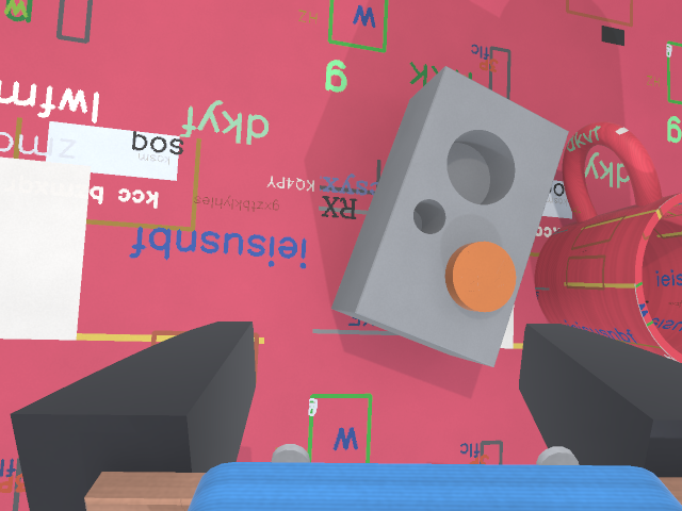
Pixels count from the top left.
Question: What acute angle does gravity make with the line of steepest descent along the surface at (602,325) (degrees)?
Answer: 4°

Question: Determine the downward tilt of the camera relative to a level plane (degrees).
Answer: 75°

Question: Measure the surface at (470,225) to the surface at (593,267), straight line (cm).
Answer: 5.7 cm

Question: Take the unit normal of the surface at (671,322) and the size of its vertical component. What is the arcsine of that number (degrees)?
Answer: 4°

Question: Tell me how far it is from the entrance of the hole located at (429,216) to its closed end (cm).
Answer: 2.3 cm

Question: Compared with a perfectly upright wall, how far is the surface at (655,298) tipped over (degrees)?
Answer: 4°

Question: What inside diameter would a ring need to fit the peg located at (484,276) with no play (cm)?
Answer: 2.8 cm

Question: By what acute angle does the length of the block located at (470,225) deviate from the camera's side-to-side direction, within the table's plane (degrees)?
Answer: 69°

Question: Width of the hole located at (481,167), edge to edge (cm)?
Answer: 3.1 cm

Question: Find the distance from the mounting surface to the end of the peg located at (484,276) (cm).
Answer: 0.7 cm

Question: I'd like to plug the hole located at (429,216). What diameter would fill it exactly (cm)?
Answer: 1.4 cm

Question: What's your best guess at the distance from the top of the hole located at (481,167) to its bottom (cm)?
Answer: 1.9 cm

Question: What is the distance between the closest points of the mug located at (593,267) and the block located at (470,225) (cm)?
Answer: 0.7 cm

